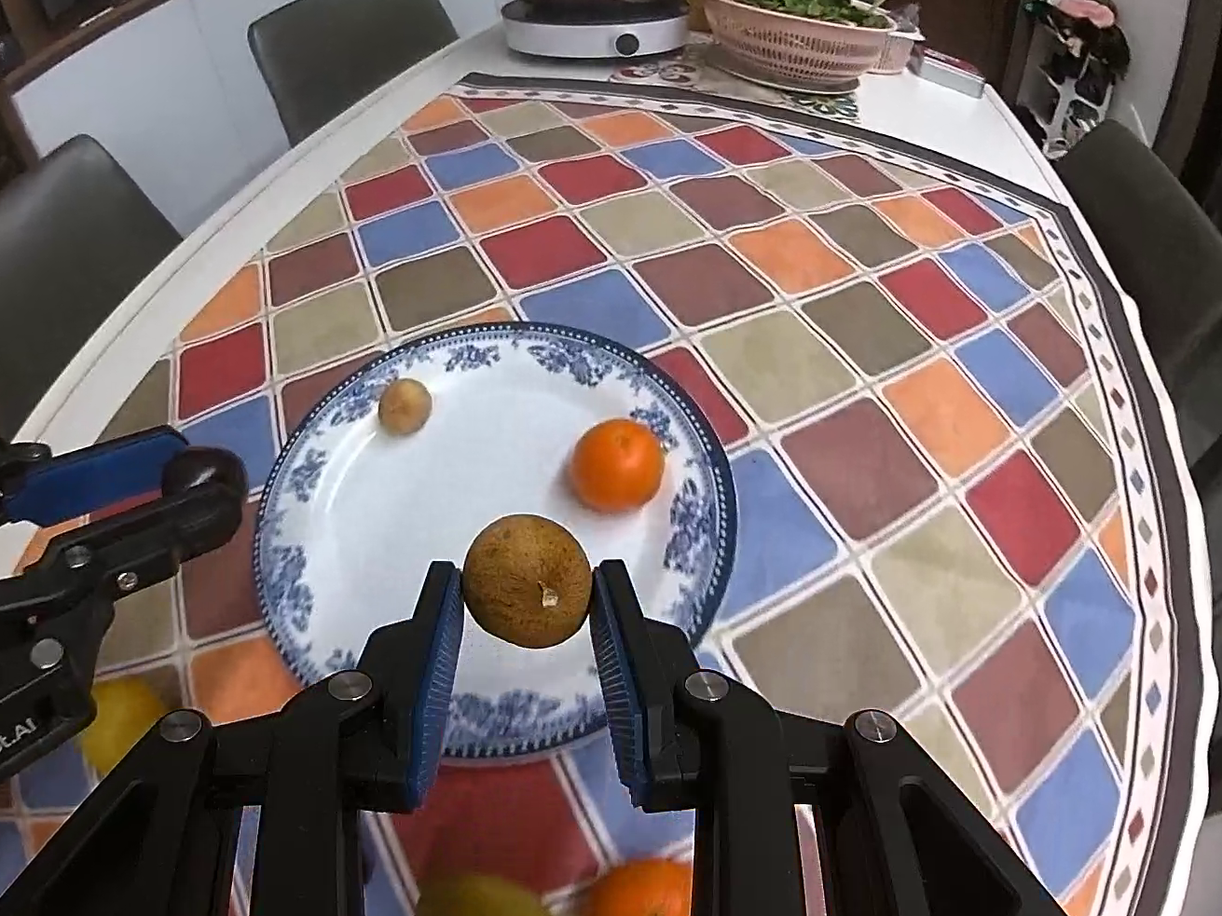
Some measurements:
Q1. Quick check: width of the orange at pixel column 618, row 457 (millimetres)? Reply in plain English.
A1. Looks like 40 mm.

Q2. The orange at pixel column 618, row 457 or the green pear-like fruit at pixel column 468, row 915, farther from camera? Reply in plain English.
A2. The orange, it's more distant.

